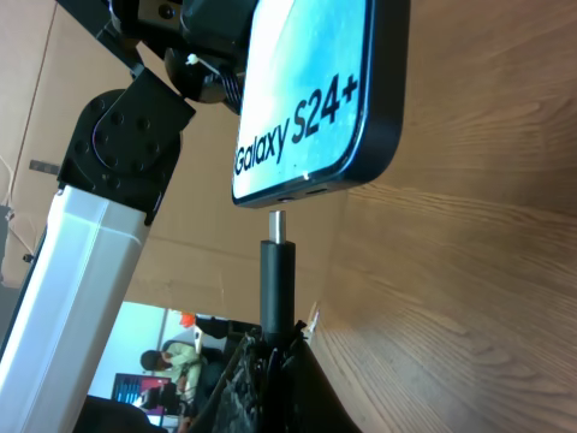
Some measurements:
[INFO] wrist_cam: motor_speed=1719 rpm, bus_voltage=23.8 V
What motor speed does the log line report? 1719 rpm
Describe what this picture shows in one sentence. A robot gripper's view shows a phone labelled Galaxy S24+ held above the metal tip of a black cable or connector, with a wood-grain surface alongside and a person in the background.
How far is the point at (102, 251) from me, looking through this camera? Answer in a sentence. The camera's distance to the point at (102, 251) comes out to 23.8 centimetres.
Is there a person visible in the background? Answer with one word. Yes
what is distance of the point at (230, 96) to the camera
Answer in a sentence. From where the picture was taken, the point at (230, 96) is about 22.9 centimetres away.
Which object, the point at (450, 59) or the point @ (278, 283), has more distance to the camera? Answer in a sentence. Between the point @ (278, 283) and the point at (450, 59), the one that lies farther from the camera is the point at (450, 59).
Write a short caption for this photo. Robot lining up a phone with a connector
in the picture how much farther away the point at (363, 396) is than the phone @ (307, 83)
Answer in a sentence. The front-to-back separation from the phone @ (307, 83) back to the point at (363, 396) is 58.5 centimetres.
